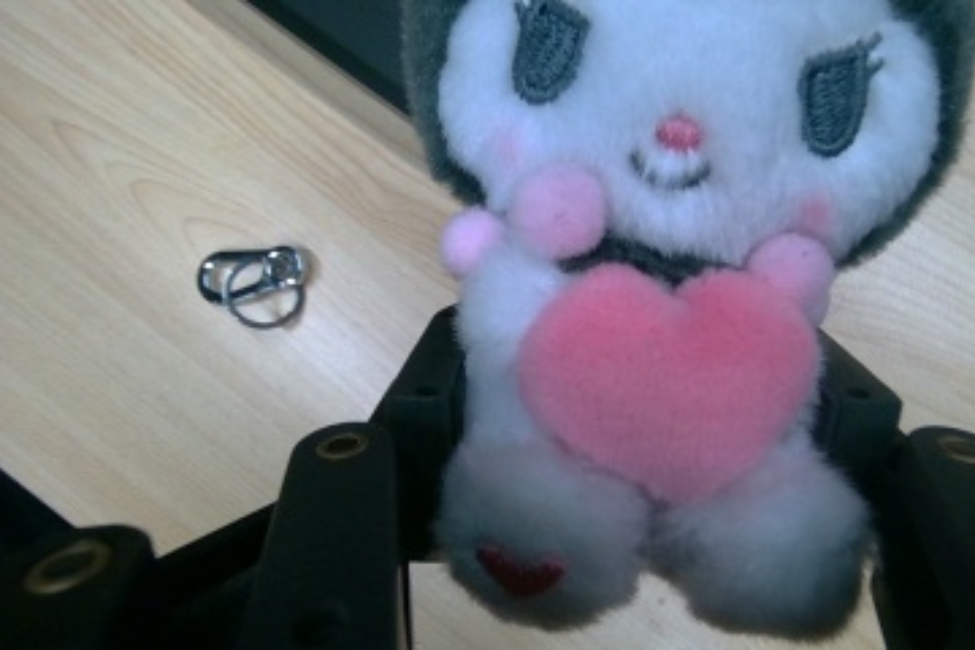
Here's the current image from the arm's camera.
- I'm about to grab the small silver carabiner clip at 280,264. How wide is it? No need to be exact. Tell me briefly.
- 4 cm, roughly.
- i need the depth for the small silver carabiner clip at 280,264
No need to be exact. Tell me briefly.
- About 24 cm.
